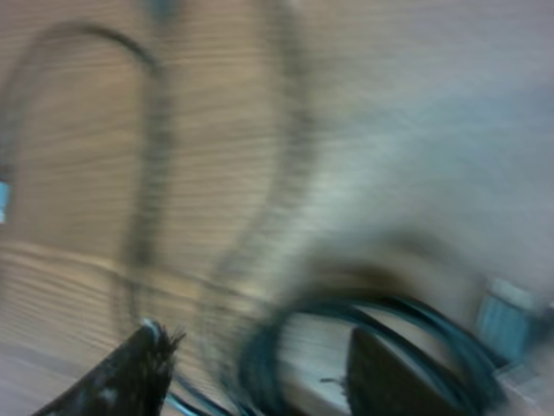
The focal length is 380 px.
From the lens, the spot at (102,43) is about 9.5 in away.
The actual distance between the spot at (146,350) and the spot at (157,296) is close to 6.2 in.
The picture puts the spot at (146,350) at a depth of 2.9 in.
The camera's distance to the spot at (292,207) comes out to 7.8 in.
Seen from the camera, the spot at (157,296) lies at a depth of 8.8 in.
A string stretched from the spot at (292,207) to the spot at (369,299) would measure 2.4 in.
In this image, the depth of the spot at (369,299) is roughly 7.2 in.
In camera coordinates, the spot at (508,20) has a depth of 6.6 in.
